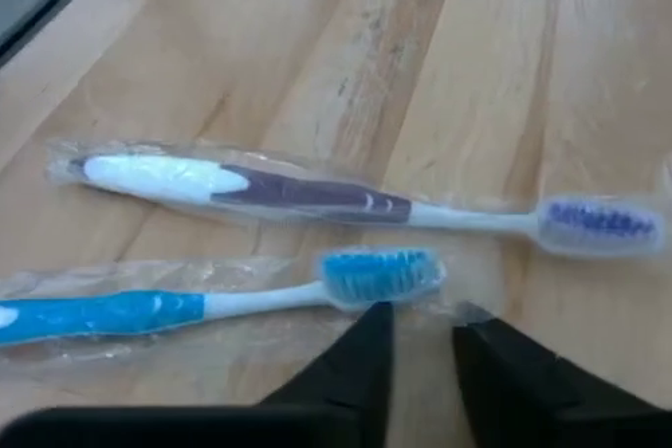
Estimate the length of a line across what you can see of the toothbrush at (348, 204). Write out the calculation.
Physical size ≈ 18.0 cm
Edge pixels: (83, 179), (664, 234)
Size in pixels = √((664 - 83)² + (234 - 179)²) = 584 px
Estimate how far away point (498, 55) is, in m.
0.165
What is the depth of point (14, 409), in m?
0.113
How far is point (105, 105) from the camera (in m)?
0.172
